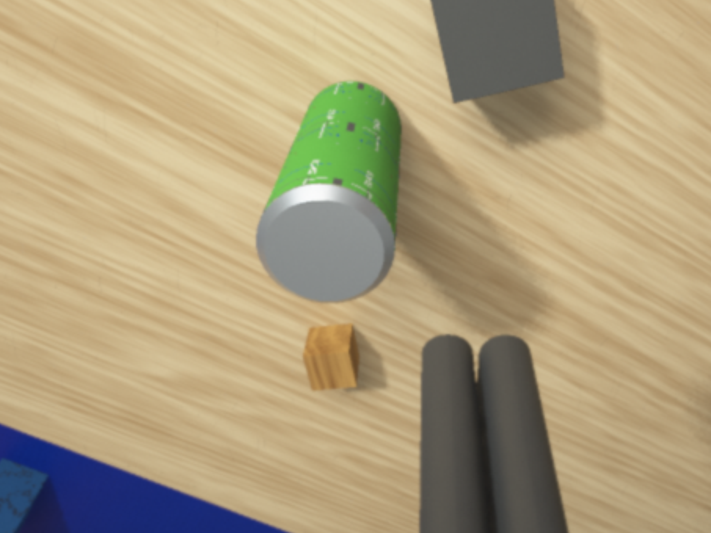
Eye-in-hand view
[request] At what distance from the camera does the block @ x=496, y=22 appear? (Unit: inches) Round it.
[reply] Estimated at 11 in.
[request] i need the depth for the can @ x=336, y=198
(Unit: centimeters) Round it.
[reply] The depth is 24 cm.
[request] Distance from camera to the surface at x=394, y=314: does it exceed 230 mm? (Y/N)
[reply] Y
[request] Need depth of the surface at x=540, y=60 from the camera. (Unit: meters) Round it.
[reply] It's 0.28 m away.
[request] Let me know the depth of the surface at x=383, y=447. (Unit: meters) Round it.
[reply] The depth is 0.50 m.
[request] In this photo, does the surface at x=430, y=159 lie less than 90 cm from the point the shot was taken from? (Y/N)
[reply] Y
